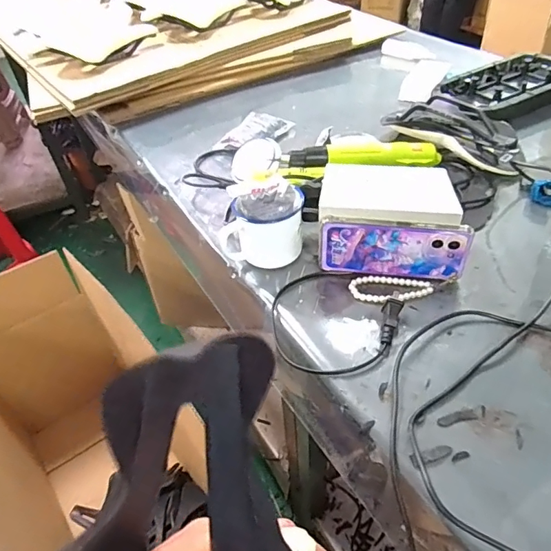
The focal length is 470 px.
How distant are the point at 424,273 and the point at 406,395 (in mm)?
165

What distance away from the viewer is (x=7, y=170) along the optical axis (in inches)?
85.27

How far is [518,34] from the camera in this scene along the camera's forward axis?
70.96 inches

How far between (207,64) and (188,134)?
193 millimetres

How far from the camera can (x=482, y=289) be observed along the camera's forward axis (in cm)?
69.1

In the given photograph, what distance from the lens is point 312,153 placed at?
0.698 metres

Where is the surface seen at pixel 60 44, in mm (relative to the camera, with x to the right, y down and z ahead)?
(-450, -483, 976)

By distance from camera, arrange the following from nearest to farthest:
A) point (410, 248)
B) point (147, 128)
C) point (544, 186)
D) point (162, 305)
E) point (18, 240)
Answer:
point (410, 248)
point (544, 186)
point (147, 128)
point (162, 305)
point (18, 240)

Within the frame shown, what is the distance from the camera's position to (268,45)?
1.041 m

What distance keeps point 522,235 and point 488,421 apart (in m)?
0.362

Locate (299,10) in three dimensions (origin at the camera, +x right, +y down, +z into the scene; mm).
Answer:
(58, -650, 1145)

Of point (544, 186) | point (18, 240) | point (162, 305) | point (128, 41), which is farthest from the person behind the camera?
point (18, 240)

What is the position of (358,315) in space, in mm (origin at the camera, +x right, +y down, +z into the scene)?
(95, 46, 536)

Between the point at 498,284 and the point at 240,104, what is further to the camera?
the point at 240,104

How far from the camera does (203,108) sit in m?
0.937

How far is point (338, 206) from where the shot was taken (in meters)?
0.538

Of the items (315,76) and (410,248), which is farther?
(315,76)

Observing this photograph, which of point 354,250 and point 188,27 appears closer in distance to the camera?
point 354,250

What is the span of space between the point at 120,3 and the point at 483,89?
85.5cm

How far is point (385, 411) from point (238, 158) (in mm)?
455

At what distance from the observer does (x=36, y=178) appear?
2.233 metres

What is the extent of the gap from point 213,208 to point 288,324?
0.253m

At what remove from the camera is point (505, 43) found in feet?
6.088
